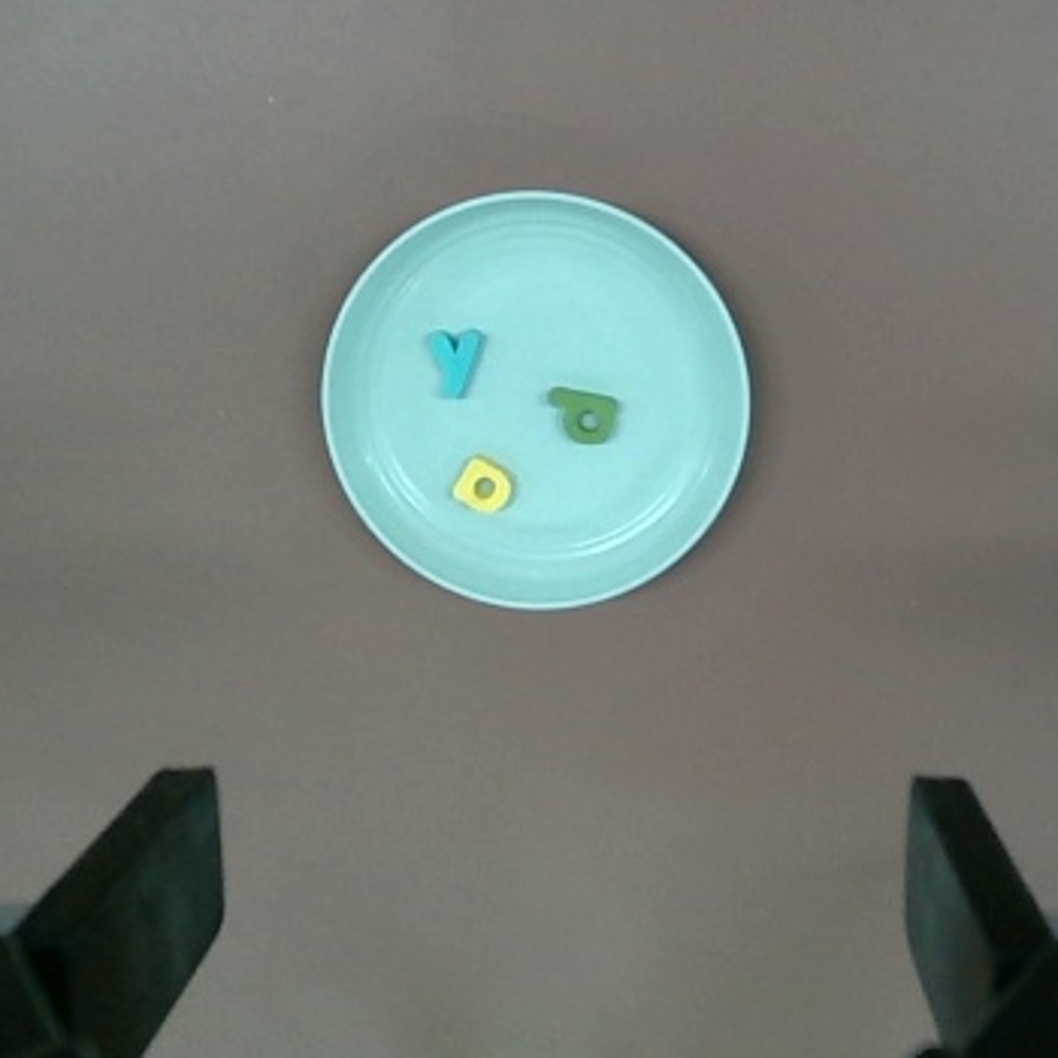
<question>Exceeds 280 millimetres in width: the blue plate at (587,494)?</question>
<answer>no</answer>
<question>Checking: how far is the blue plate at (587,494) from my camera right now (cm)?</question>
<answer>~57.2 centimetres</answer>
